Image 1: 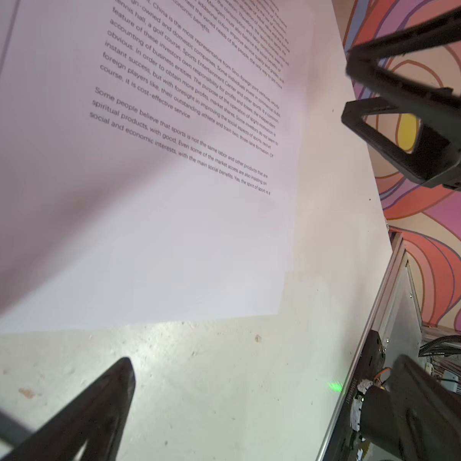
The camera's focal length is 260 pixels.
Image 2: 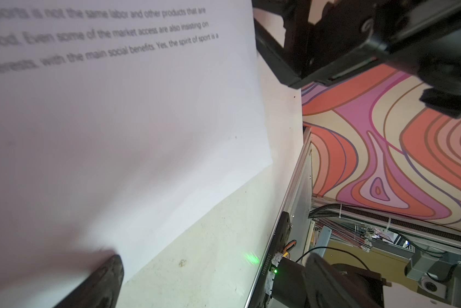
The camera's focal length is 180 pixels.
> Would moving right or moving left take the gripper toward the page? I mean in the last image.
left
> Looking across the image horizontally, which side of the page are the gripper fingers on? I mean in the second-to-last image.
right
